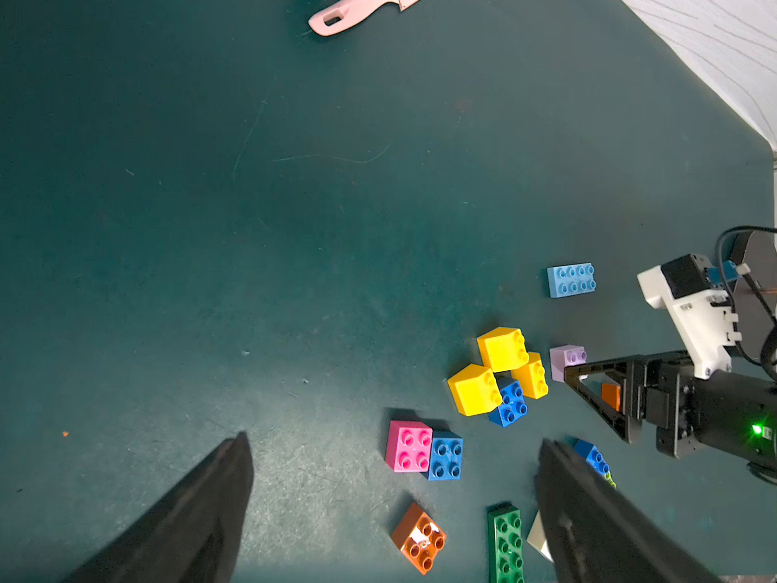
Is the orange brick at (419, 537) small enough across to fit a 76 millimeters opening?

yes

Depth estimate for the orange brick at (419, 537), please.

~272 millimeters

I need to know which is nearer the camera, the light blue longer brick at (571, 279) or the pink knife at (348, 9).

the pink knife

